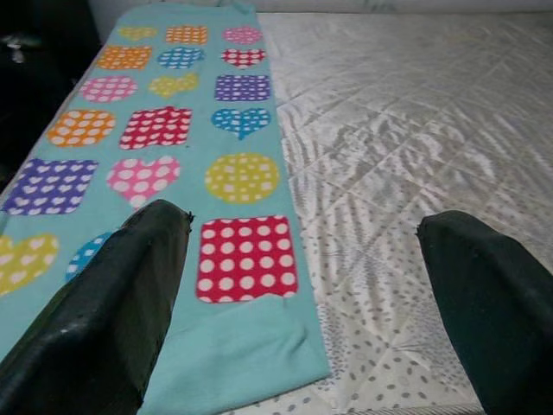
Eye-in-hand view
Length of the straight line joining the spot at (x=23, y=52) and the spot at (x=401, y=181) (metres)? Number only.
1.104
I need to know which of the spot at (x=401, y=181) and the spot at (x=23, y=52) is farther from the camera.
spot at (x=23, y=52)
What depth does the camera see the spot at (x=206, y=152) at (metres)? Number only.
0.666
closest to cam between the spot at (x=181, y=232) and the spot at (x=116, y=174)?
spot at (x=181, y=232)
